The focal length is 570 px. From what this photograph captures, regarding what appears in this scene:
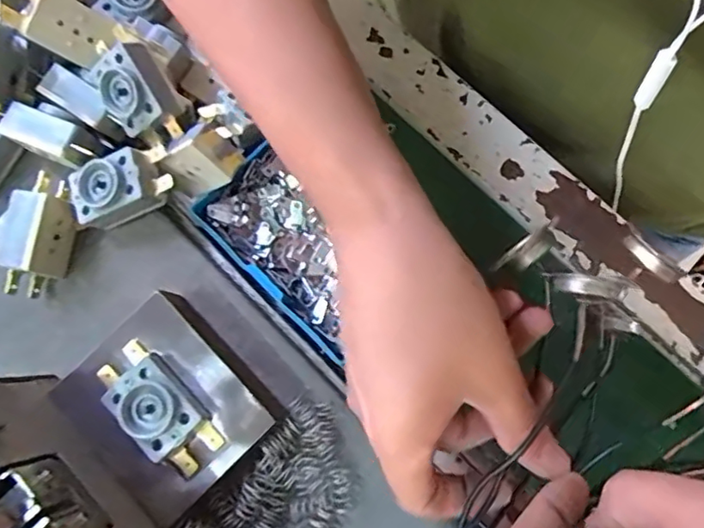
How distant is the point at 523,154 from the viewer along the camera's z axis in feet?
1.02

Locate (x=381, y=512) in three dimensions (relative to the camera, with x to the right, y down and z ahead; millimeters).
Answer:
(14, 114, 260)

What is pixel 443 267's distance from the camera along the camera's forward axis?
20.0 cm

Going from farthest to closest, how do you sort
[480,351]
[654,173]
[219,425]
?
[654,173], [219,425], [480,351]

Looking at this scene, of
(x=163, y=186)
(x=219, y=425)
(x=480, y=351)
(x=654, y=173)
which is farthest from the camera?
(x=654, y=173)

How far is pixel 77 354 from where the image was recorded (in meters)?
0.29

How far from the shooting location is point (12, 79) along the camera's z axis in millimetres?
295

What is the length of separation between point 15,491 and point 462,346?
0.17 m

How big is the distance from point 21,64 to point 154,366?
0.566 feet

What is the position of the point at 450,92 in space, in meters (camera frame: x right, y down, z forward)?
(0.056, -0.098, 0.320)

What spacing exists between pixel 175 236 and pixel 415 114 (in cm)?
14.6

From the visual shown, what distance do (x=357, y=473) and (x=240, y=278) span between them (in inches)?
4.41

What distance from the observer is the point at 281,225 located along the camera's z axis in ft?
1.01

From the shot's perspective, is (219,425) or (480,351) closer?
(480,351)

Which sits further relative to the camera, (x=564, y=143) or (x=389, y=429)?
(x=564, y=143)

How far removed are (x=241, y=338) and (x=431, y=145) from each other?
0.480 ft

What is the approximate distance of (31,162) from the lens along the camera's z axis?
310 millimetres

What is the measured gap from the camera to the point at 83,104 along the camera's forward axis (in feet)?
0.94

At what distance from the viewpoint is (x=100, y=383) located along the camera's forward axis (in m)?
0.26

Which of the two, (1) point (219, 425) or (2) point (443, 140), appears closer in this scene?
(1) point (219, 425)

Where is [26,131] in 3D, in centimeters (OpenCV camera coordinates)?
(-15.1, -6.2, 27.6)

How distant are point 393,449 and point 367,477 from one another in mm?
62

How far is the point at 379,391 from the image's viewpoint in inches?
8.01
